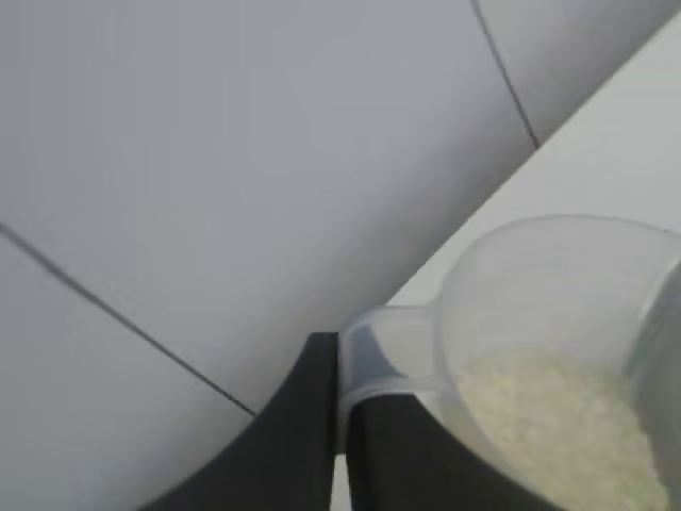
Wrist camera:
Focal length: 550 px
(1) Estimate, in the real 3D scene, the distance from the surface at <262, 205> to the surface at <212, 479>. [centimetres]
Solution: The distance is about 37.4 cm.
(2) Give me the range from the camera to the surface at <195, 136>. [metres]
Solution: I'd say 0.387 m.
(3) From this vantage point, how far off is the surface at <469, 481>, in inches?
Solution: I'd estimate 2.6 in.
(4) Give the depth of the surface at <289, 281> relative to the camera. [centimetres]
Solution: About 47.3 cm.
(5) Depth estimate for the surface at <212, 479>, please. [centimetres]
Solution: 6.8 cm or so.
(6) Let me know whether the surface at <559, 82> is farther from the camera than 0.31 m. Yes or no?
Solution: Yes
